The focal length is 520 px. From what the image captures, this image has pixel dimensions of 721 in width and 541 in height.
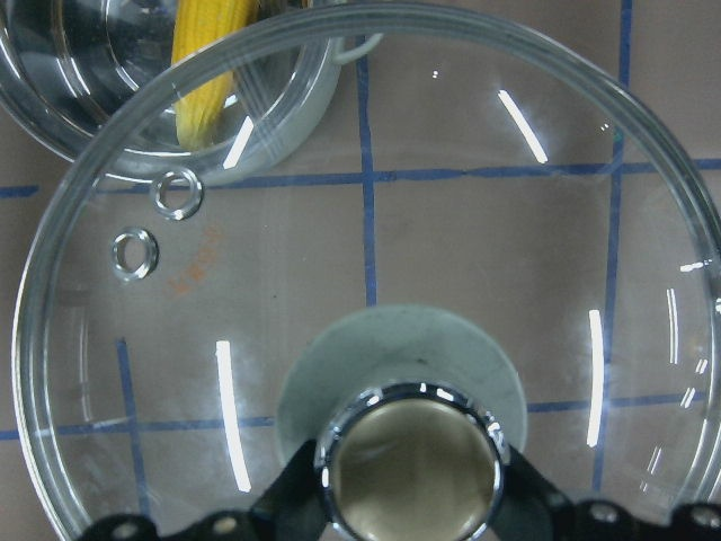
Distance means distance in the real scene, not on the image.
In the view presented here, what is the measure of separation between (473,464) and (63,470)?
0.481 feet

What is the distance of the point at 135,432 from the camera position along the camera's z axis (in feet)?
1.540

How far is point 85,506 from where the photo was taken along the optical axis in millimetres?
186

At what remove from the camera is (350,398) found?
5.42 inches

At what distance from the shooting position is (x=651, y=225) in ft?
1.644

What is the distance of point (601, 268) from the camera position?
508mm

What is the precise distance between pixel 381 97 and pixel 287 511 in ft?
1.360

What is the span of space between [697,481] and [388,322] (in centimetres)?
14.6

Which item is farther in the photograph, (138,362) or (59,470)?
(138,362)

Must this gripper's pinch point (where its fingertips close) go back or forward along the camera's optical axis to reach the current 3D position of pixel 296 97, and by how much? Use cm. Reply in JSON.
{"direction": "forward", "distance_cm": 18.3}

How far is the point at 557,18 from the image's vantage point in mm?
461

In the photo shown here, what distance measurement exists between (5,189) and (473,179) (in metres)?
0.430

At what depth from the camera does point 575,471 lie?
547 mm

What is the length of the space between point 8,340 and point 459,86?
49.4cm

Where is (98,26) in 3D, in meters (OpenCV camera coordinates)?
(-0.208, -0.192, 0.410)

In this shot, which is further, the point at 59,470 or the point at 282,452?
the point at 59,470

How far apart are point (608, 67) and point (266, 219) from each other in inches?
13.38

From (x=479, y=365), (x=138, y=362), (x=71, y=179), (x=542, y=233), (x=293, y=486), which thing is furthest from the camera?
(x=542, y=233)

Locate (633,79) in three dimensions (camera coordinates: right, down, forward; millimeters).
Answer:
(245, -173, 474)

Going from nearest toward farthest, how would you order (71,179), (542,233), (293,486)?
(293,486)
(71,179)
(542,233)

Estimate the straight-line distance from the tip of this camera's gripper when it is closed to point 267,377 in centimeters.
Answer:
36.7

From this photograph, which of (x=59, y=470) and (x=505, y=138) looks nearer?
(x=59, y=470)

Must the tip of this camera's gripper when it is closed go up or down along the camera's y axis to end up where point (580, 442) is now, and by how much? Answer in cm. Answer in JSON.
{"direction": "down", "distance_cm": 12.0}

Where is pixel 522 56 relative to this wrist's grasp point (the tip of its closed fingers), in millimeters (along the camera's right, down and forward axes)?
(43, -131, 19)

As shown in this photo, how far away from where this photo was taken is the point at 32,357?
18.0 centimetres

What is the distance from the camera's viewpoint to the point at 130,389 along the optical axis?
0.463m

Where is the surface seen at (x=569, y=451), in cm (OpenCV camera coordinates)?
(21.4, 18.8, 54.3)
